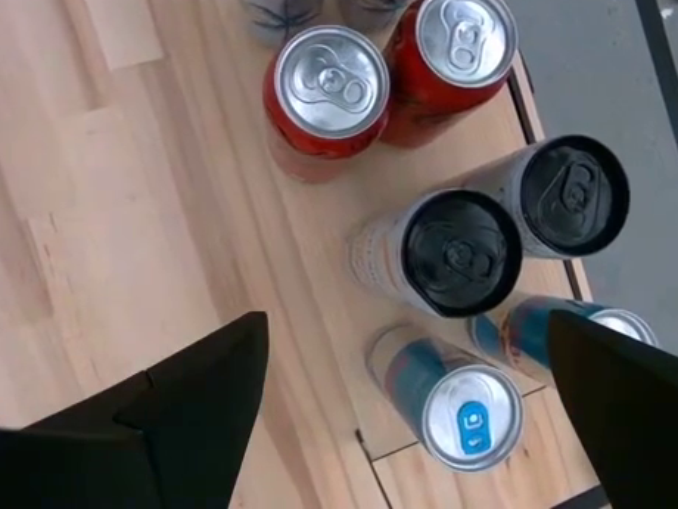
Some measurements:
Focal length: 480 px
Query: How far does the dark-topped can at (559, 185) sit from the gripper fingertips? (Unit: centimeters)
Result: 14.0
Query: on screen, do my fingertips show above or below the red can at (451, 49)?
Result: below
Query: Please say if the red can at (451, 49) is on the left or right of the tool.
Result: right
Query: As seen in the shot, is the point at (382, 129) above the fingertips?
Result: yes
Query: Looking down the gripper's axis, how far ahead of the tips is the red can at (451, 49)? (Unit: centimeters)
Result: 16.2
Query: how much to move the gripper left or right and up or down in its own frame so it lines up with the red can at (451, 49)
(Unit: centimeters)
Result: right 3.1, up 6.4
